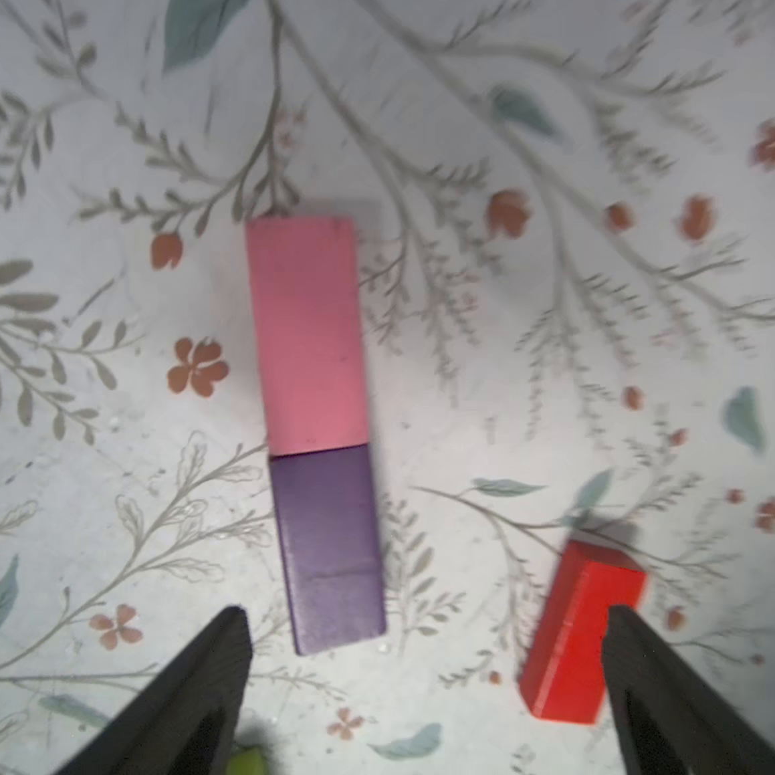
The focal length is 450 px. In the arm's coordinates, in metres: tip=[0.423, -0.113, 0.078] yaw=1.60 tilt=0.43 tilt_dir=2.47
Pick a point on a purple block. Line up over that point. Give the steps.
Purple block: at (329, 548)
Spot straight below the gripper: (382, 529)
Error right in the picture ≈ -0.016 m
Error up in the picture ≈ -0.004 m
Picture right, in the arm's axes = (cos(yaw), sin(yaw)) = (cos(1.60), sin(1.60)) = (-0.029, 1.000)
Picture up, in the arm's axes = (-sin(yaw), cos(yaw)) = (-1.000, -0.029)
Move = error right × picture right + error up × picture up = -0.016 × (-0.029, 1.000) + (-0.004) × (-1.000, -0.029) = (0.004, -0.016) m
Goal = tip + move = (0.423, -0.113) + (0.004, -0.016) = (0.427, -0.129) m
Length of the move = √(0.004² + (-0.016)²) = 0.016 m
Already lined up (within 0.02 m)? 0.016 < 0.02, so yes
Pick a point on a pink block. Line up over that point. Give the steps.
Pink block: at (305, 334)
Spot straight below the gripper: (382, 529)
Error right in the picture ≈ -0.020 m
Error up in the picture ≈ 0.056 m
Picture right, in the arm's axes = (cos(yaw), sin(yaw)) = (cos(1.60), sin(1.60)) = (-0.029, 1.000)
Picture up, in the arm's axes = (-sin(yaw), cos(yaw)) = (-1.000, -0.029)
Move = error right × picture right + error up × picture up = -0.020 × (-0.029, 1.000) + 0.056 × (-1.000, -0.029) = (-0.055, -0.022) m
Goal = tip + move = (0.423, -0.113) + (-0.055, -0.022) = (0.368, -0.135) m
Length of the move = √((-0.055)² + (-0.022)²) = 0.059 m
Already lined up (within 0.02 m)? 0.059 ≥ 0.02, so no
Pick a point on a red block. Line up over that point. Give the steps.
Red block: at (574, 632)
Spot straight below the gripper: (382, 529)
Error right in the picture ≈ 0.069 m
Error up in the picture ≈ -0.046 m
Picture right, in the arm's axes = (cos(yaw), sin(yaw)) = (cos(1.60), sin(1.60)) = (-0.029, 1.000)
Picture up, in the arm's axes = (-sin(yaw), cos(yaw)) = (-1.000, -0.029)
Move = error right × picture right + error up × picture up = 0.069 × (-0.029, 1.000) + (-0.046) × (-1.000, -0.029) = (0.044, 0.070) m
Goal = tip + move = (0.423, -0.113) + (0.044, 0.070) = (0.467, -0.043) m
Length of the move = √(0.044² + 0.070²) = 0.083 m
Already lined up (within 0.02 m)? 0.083 ≥ 0.02, so no
